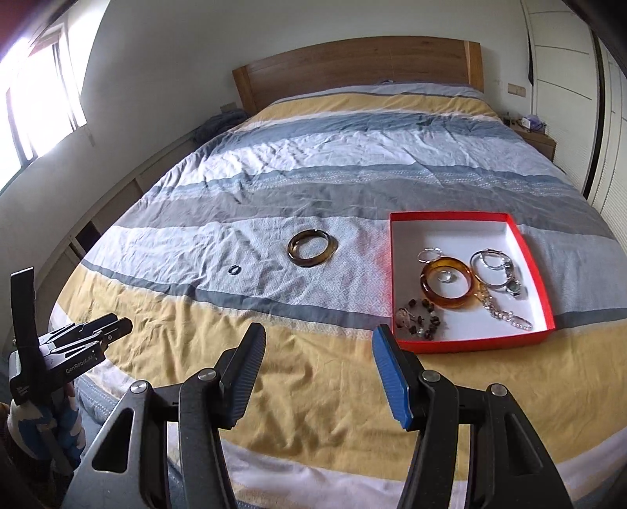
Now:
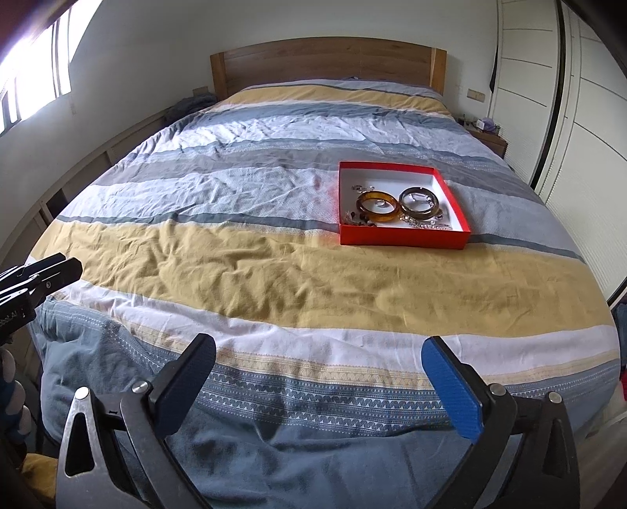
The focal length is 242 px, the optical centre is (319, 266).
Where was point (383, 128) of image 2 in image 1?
[432, 143]
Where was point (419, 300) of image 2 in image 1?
hidden
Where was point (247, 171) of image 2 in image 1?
[274, 223]
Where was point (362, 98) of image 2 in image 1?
[402, 104]
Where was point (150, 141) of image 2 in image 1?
[175, 171]
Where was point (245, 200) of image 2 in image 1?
[272, 273]
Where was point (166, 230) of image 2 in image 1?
[181, 312]
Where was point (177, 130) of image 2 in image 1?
[204, 155]
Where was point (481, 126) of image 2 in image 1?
[527, 125]
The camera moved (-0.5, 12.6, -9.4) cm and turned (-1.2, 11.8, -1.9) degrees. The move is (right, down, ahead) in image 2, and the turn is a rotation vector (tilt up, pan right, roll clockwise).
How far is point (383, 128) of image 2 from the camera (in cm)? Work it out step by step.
Same point in image 1: (432, 143)
Lens distortion: too large to triangulate
Depth ≈ 77.9 cm
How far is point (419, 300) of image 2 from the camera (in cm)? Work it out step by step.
Same point in image 1: hidden, so can't triangulate
Depth ≈ 28.0 cm
